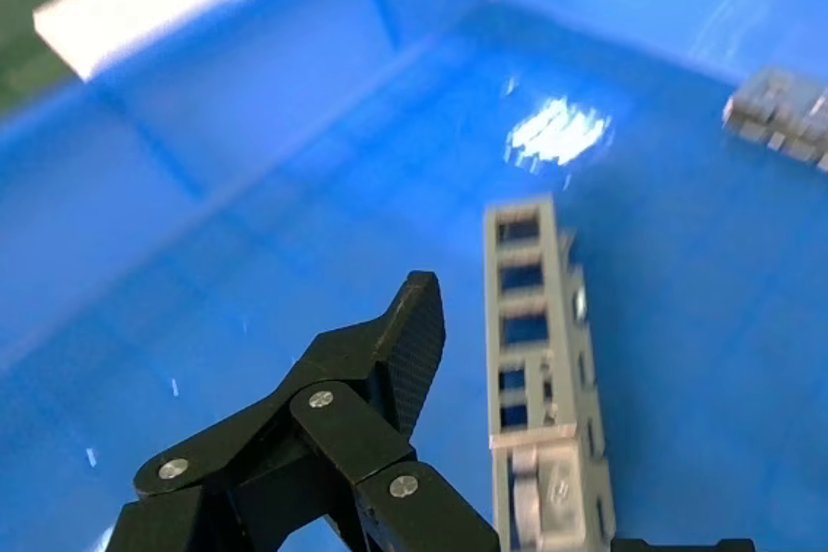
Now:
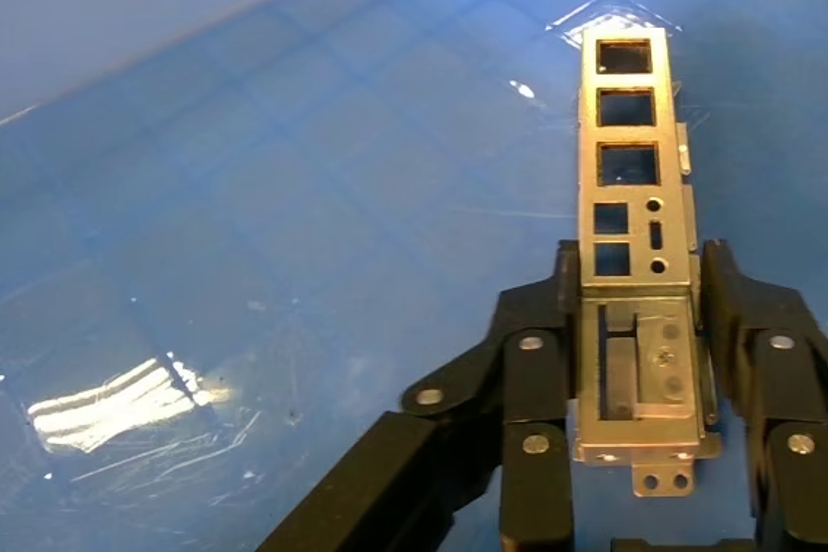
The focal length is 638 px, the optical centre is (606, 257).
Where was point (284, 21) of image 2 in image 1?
[237, 222]
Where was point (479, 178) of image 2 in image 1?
hidden
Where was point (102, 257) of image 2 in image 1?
[106, 467]
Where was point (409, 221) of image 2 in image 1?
hidden
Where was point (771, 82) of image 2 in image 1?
[654, 215]
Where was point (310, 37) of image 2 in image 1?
[261, 234]
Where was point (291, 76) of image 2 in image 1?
[249, 273]
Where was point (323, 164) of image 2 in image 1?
[286, 350]
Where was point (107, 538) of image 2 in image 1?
out of view
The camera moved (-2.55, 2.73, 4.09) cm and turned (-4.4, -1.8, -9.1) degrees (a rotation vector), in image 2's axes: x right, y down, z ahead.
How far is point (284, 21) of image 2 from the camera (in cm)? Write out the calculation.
Match in image 1: (237, 222)
Lens distortion: small
Corrected for the turn = (237, 222) rotated by (4.4, 1.8, 9.1) degrees = (273, 118)
Disparity in y = 118 - 21 = 97 px
Pixels from centre = 118 - 257 = -139 px
Depth = (focal length × move down - pixels from centre × move ahead) / disparity = (638 × 2.73 - (-139) × 4.09) / 97 = (1741.74 - (-568.51)) / 97 = 2310.25 / 97 = 23.8 cm
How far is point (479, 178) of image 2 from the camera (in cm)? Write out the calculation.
Match in image 1: hidden, so can't triangulate
Depth by eye ≈ 19.9 cm
